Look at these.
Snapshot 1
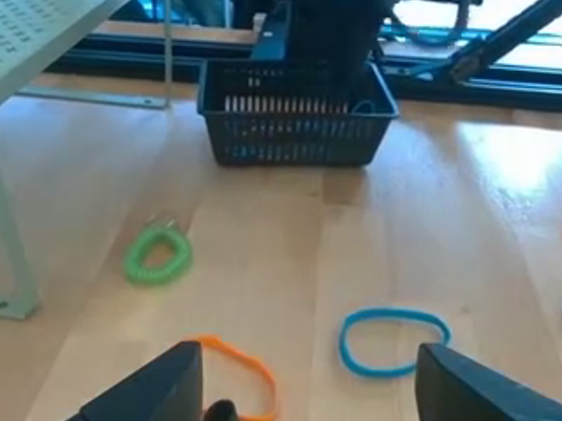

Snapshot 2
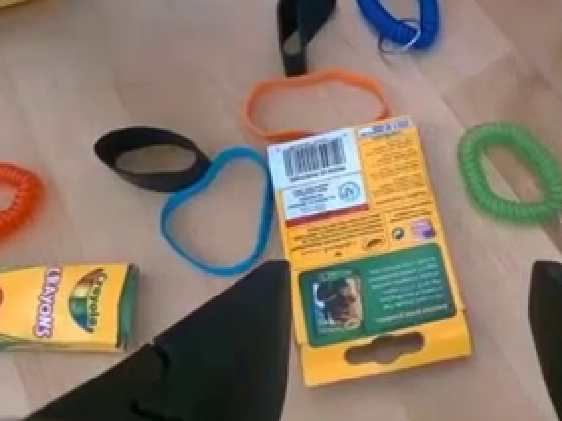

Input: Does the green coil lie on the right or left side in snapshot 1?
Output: left
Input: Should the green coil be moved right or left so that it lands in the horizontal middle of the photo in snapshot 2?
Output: left
